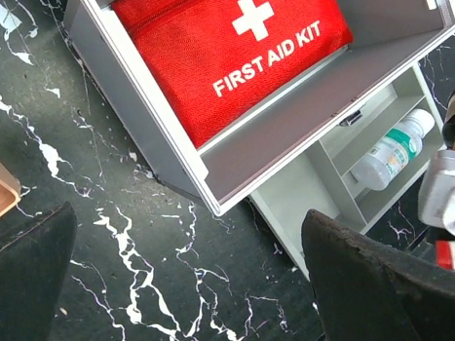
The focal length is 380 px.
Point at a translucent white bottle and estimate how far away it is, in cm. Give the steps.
Position in the image: (399, 145)
Edge pixels: (363, 183), (430, 114)
Size in pixels = √((430 − 363)² + (183 − 114)²) = 96 px
Real size ≈ 10.7 cm
Distance = focal length × real size / size in pixels = 380 × 10.7 / 96 = 42.4 cm
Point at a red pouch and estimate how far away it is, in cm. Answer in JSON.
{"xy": [244, 18], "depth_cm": 31.7}
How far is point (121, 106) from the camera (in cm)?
30.4
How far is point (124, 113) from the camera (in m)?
0.310
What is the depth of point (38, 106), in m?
0.303
